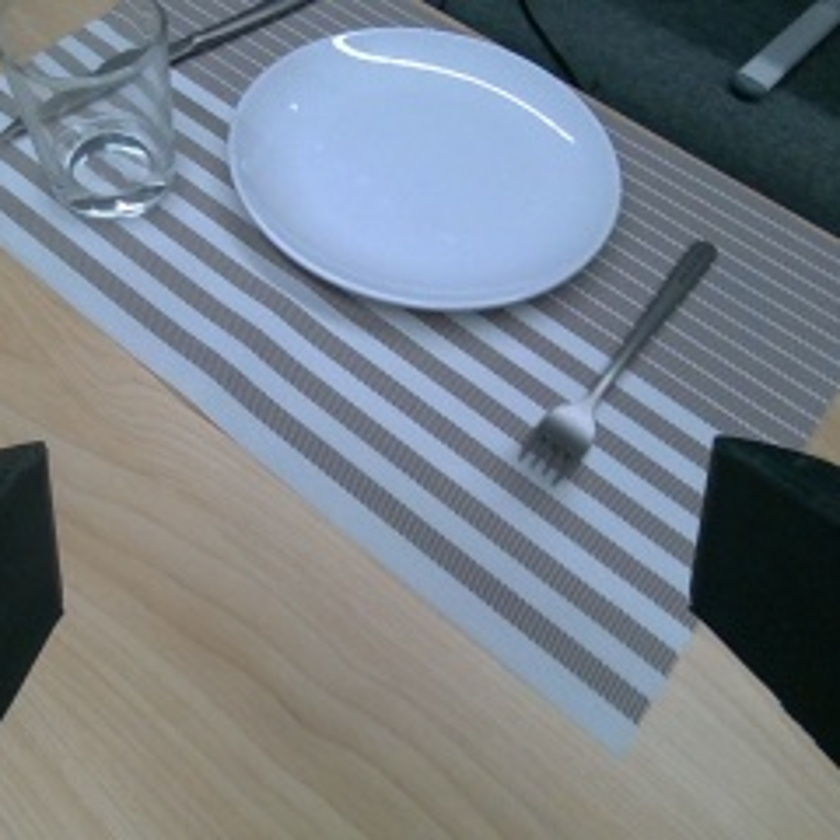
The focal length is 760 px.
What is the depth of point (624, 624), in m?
0.30
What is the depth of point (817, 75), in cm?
155.5
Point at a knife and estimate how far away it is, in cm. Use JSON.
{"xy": [61, 99], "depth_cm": 31.5}
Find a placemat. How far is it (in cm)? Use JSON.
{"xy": [379, 397], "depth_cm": 33.9}
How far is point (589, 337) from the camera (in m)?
0.36
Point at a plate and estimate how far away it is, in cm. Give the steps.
Location: (421, 155)
Endpoints: (232, 169), (617, 169)
Size in the image = 617 - 232 = 385 px
Actual size ≈ 20.0 cm
Distance = focal length * actual size / size in the image = 760 * 20.0 / 385 = 39.5 cm
